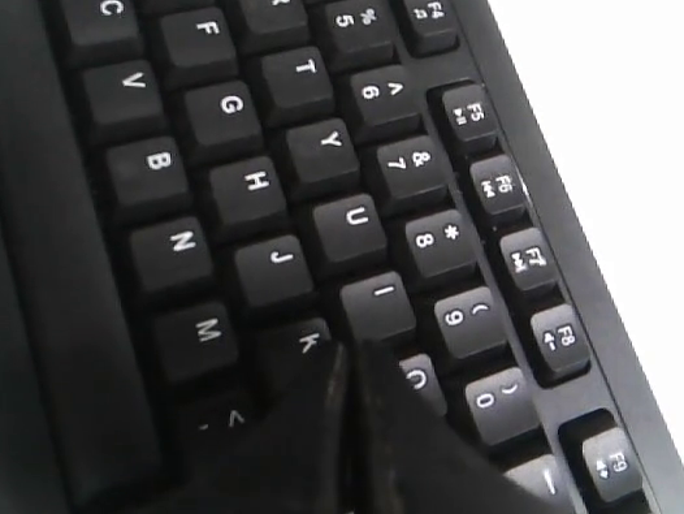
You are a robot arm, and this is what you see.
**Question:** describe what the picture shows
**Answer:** A close-up of part of a black keyboard turned sideways on a white surface, with blurry dark gripper fingers at the bottom.

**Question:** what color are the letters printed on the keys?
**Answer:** white

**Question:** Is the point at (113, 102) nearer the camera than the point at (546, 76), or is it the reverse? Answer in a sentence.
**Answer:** Of the point at (113, 102) and the point at (546, 76), the camera is closer to the point at (113, 102).

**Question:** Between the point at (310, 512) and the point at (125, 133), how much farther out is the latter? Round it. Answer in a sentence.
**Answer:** The difference in camera distance, the point at (125, 133) minus the point at (310, 512), is 8 centimeters.

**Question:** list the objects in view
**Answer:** keyboard, dark gripper fingers, white surface

